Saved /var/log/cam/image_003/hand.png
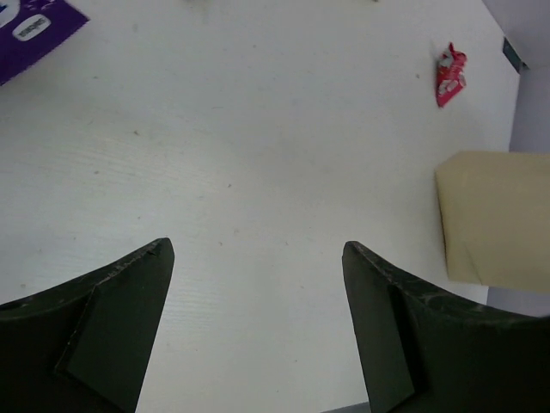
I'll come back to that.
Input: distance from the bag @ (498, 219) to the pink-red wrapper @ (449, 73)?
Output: 23.1 centimetres.
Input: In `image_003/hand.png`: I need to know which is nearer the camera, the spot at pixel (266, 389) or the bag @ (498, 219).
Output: The spot at pixel (266, 389).
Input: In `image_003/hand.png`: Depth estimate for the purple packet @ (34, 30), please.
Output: 21.3 centimetres.
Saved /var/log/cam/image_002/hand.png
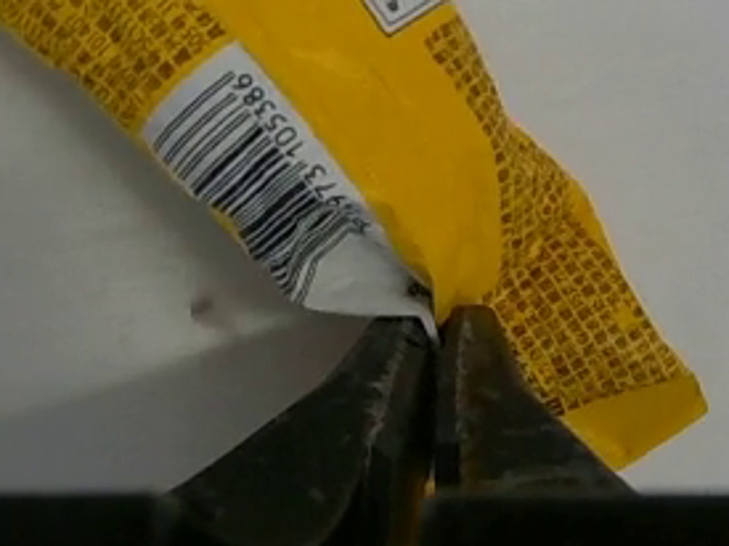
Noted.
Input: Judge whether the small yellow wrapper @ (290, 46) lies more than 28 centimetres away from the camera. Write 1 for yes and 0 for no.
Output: 0
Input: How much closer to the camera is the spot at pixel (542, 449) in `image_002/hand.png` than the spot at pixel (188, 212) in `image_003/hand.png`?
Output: 20.7 centimetres.
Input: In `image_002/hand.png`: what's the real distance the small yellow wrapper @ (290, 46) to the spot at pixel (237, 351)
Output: 4.9 centimetres.
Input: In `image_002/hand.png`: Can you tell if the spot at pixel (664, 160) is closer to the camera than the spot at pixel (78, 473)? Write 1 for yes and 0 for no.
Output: 0
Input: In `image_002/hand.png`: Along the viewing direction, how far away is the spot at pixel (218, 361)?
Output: 15.3 centimetres.
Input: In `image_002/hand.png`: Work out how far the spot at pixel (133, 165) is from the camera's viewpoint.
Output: 14.9 centimetres.
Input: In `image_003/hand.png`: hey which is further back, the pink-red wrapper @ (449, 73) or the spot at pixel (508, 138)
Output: The spot at pixel (508, 138).
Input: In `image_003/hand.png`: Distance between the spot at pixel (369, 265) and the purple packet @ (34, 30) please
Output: 24.7 centimetres.
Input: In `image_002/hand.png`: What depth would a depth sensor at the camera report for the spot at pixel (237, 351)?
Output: 15.4 centimetres.
